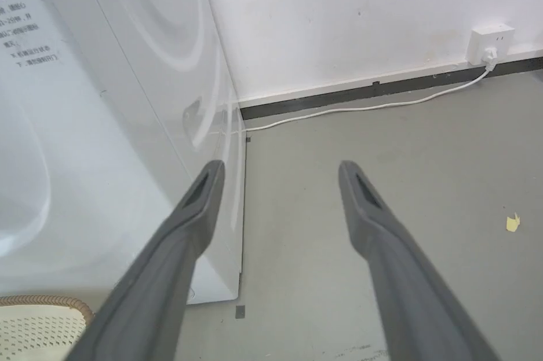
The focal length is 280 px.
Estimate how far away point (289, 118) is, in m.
0.838
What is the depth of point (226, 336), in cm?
45.1
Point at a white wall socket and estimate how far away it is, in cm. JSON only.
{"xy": [493, 35], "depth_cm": 70.2}
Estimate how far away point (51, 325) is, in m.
0.430
